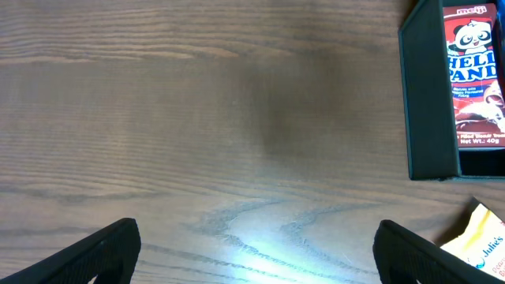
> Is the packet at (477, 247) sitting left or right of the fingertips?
right
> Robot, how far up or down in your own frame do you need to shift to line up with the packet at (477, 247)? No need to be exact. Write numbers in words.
down five inches
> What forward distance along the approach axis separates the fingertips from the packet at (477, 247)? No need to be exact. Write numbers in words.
four inches
